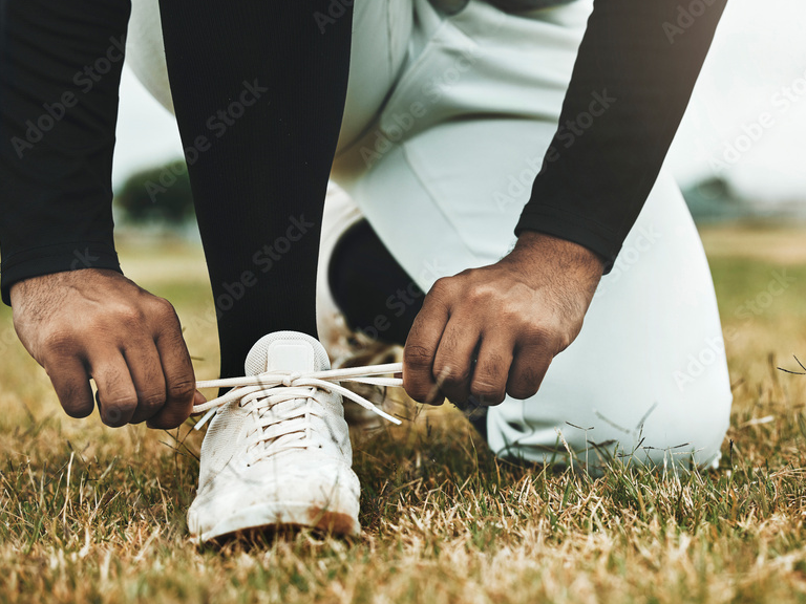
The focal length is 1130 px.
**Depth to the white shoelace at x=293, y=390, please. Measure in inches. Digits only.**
28.3

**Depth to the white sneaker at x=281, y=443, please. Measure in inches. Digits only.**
27.4

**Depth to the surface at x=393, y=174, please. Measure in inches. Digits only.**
37.3

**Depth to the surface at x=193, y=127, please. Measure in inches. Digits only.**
29.3

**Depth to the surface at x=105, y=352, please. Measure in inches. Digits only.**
25.5

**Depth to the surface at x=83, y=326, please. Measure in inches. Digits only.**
25.5

